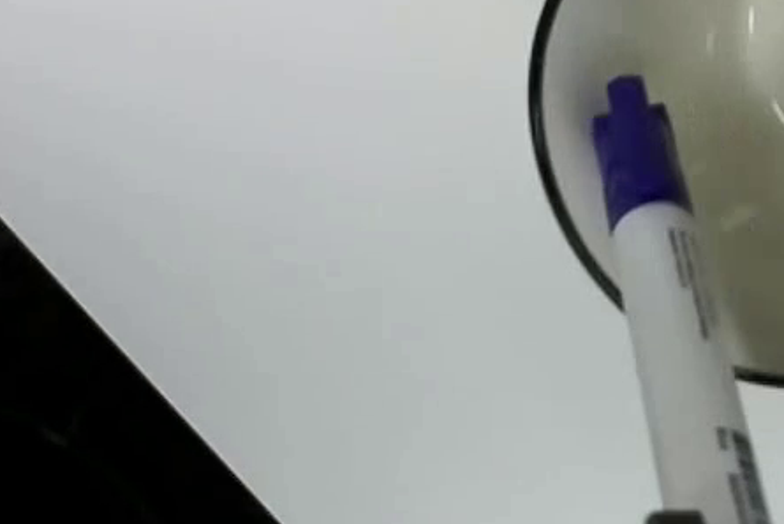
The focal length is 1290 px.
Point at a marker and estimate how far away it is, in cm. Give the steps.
Pixel: (700, 436)
Edge pixels: (644, 396), (731, 375)
Span in pixels = √((731 - 644)² + (396 - 375)²) = 89 px
True span ≈ 1.3 cm
Depth = focal length × true span / span in pixels = 1290 × 1.3 / 89 = 18.8 cm
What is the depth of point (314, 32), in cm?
40.1
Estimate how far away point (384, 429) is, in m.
0.48
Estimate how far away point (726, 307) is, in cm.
26.7
